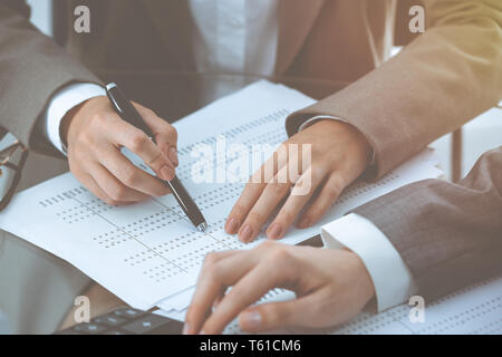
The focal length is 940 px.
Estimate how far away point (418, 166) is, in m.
0.936
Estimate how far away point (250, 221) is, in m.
0.828
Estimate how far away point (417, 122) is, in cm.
93.6
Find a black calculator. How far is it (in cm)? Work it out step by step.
Location: (126, 324)
Edges: (56, 333), (182, 322)
Apparent span = sqrt((182 - 56)^2 + (333 - 322)^2) = 126 px
True span: about 9.5 cm
Depth = focal length * true span / apparent span = 940 * 9.5 / 126 = 70.9 cm
